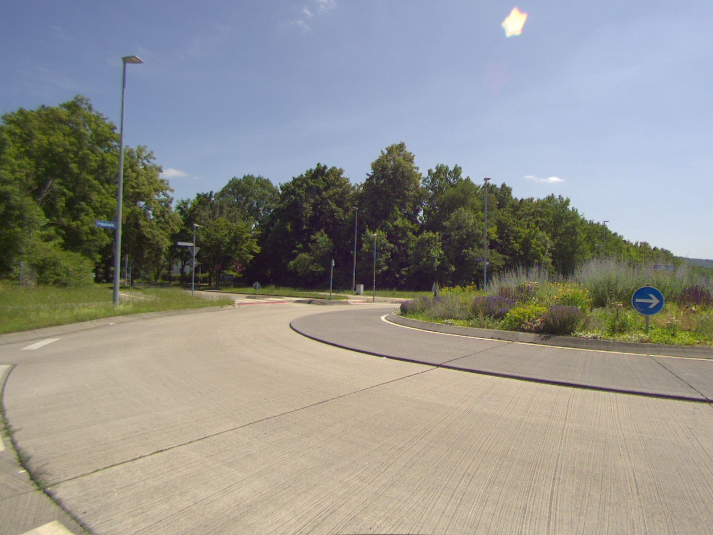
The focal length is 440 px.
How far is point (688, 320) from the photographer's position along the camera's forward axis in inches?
369

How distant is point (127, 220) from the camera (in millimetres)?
44958

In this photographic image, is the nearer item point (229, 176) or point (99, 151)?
point (99, 151)

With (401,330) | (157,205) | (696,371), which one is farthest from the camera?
(157,205)

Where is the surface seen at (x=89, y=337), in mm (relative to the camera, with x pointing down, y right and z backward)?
(1434, -5646, -9743)

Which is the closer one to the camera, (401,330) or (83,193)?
(401,330)

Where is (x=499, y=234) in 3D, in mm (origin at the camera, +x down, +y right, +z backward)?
(-4407, 19812, -59240)

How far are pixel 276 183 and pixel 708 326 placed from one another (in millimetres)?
70090

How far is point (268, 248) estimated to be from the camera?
59087 millimetres

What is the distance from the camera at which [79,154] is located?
33.7m

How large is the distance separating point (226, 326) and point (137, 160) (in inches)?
1696

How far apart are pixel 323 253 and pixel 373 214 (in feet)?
25.5

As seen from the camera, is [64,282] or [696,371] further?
[64,282]

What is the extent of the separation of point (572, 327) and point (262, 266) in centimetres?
6061

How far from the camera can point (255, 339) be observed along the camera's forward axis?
9.32 metres

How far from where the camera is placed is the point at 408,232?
50305 mm

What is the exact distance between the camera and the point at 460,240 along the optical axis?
5241 cm

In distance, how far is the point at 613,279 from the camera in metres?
12.4

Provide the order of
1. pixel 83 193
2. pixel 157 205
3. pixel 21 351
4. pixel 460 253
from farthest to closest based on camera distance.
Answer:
pixel 460 253
pixel 157 205
pixel 83 193
pixel 21 351

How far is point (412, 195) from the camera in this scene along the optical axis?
5472 cm

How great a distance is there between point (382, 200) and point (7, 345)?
48.1 m

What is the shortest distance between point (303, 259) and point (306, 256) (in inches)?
17.9

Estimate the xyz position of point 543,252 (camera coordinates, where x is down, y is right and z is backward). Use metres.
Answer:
(-2.28, 29.98, -68.32)
